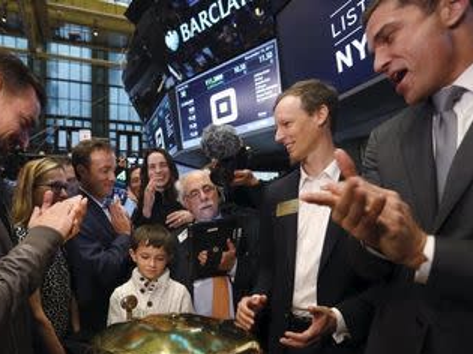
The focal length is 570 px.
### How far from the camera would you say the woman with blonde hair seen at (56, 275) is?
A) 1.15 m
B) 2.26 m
B) 2.26 m

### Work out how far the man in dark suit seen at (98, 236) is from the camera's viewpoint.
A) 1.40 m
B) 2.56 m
B) 2.56 m

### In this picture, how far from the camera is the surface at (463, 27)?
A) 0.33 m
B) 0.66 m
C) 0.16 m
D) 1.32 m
D) 1.32 m

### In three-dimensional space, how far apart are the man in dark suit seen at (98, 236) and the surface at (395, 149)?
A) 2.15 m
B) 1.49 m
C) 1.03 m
B) 1.49 m

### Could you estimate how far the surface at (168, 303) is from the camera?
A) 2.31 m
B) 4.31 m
A) 2.31 m

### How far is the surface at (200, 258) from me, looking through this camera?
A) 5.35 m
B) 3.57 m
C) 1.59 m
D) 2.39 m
D) 2.39 m

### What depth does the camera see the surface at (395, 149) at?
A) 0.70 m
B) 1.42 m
B) 1.42 m

